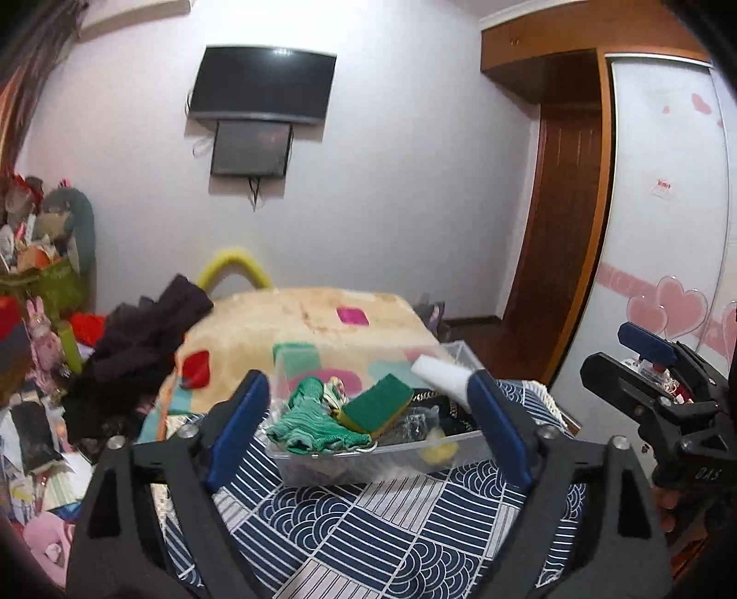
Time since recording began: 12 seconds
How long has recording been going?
12 seconds
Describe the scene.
A gripper is held in front of a bed in a cluttered bedroom, with a clear plastic bin of mixed items resting on a patterned cloth. Two dark screens are mounted on the pale wall behind, and a white wardrobe with pink hearts stands on the right. Toys, clothes and other clutter are piled up on the left.
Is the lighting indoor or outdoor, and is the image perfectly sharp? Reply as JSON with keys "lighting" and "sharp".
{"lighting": "indoor", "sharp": false}
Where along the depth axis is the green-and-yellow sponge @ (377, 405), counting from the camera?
roughly 9.8 in
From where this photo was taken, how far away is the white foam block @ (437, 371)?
roughly 12.3 in
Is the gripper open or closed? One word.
Open
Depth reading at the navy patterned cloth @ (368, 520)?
roughly 8.5 in
